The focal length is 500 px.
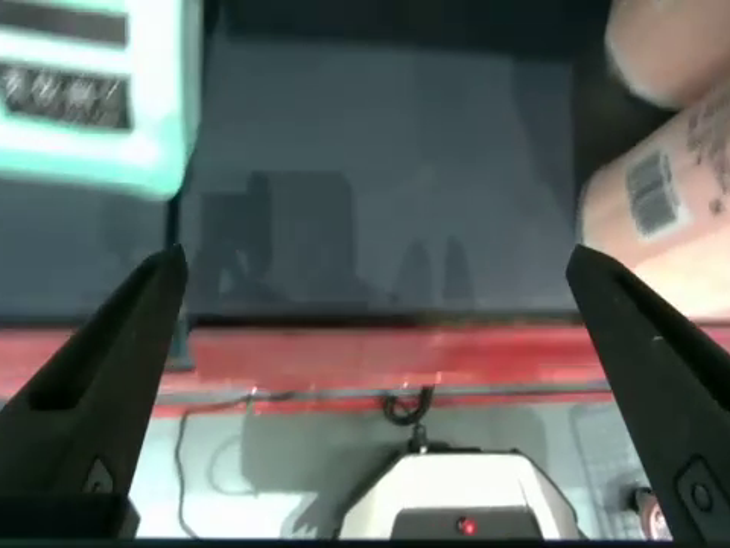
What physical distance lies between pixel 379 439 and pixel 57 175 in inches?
37.46

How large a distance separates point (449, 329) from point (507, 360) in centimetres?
4.2

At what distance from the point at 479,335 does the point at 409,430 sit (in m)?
0.902

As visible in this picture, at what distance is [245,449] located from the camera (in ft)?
3.280

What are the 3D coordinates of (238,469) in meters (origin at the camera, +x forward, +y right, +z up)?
(0.994, -0.259, -0.399)

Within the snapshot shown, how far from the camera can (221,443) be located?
0.991 meters

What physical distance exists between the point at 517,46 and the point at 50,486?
27.6 centimetres

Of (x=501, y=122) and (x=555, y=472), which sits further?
(x=555, y=472)

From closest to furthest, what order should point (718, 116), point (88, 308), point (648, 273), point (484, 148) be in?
point (718, 116)
point (88, 308)
point (648, 273)
point (484, 148)

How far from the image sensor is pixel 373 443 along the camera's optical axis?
1.048m

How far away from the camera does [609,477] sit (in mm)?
1232

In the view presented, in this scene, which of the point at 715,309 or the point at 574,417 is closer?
the point at 715,309

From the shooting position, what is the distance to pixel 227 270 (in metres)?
0.203

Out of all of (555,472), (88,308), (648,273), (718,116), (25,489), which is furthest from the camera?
(555,472)

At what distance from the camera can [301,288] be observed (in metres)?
0.207

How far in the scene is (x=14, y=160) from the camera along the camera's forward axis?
0.595 feet

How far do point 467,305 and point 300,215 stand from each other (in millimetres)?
83

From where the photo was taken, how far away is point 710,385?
90mm

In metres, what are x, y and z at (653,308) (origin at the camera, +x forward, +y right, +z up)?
(0.103, 0.059, -0.007)

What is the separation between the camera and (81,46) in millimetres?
166

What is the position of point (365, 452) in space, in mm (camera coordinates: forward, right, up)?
(1044, 1, -378)

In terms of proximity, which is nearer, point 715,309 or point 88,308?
point 88,308

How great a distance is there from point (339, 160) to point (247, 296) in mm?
75
